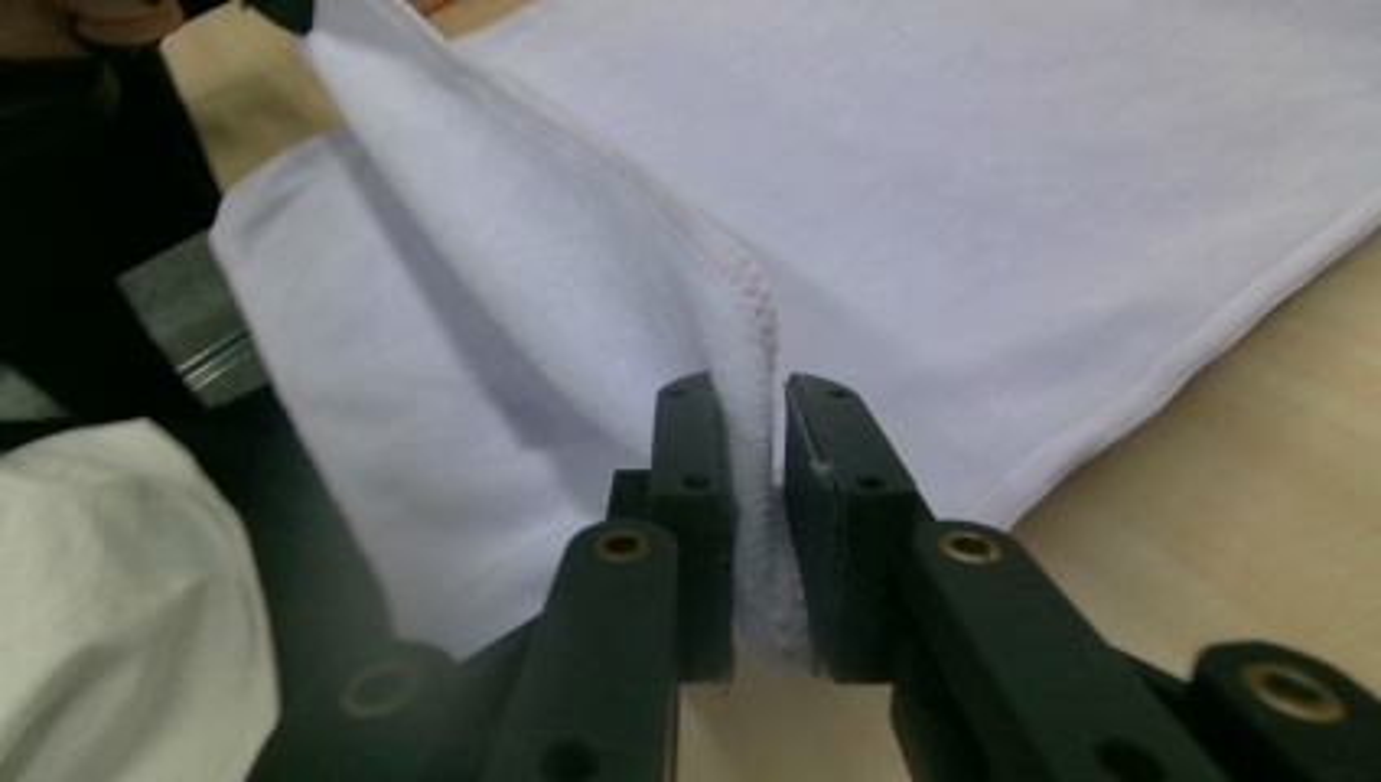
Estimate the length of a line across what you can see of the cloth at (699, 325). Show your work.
Real span ≈ 30.9 cm
Endpoints: (255, 325), (1249, 325)
Span in pixels = 1249 - 255 = 994 px
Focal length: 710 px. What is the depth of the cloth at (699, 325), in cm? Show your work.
Distance from the camera = focal length · real span / span in pixels = 710 · 30.9 / 994 = 22.1 cm
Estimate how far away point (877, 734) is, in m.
0.144
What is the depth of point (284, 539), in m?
0.275
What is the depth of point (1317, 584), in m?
0.143
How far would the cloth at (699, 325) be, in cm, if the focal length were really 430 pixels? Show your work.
Distance from the camera = focal length · real span / span in pixels = 430 · 30.9 / 994 = 13.4 cm
